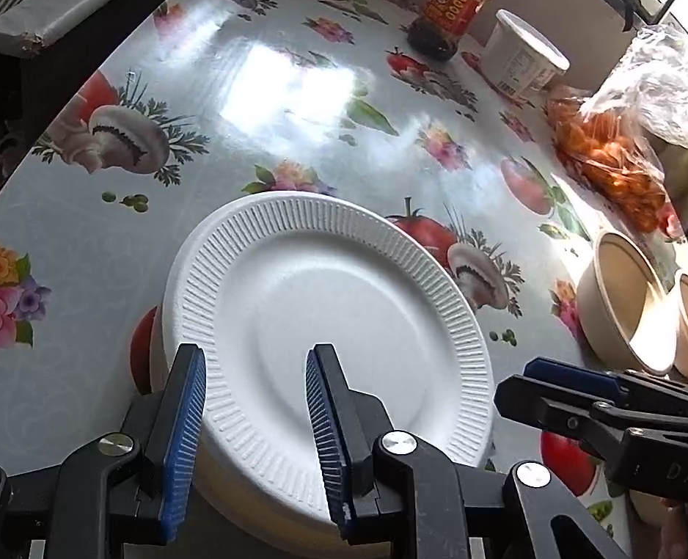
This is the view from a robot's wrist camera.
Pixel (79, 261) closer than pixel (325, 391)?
No

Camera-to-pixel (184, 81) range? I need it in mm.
Approx. 282 mm

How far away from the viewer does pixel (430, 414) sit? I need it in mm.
Approx. 217 mm

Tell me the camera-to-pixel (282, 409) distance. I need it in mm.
Approx. 175 mm

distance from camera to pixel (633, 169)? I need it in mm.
Approx. 503 mm

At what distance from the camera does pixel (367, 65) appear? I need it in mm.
Approx. 407 mm

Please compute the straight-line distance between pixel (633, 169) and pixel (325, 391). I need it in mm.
Approx. 588 mm

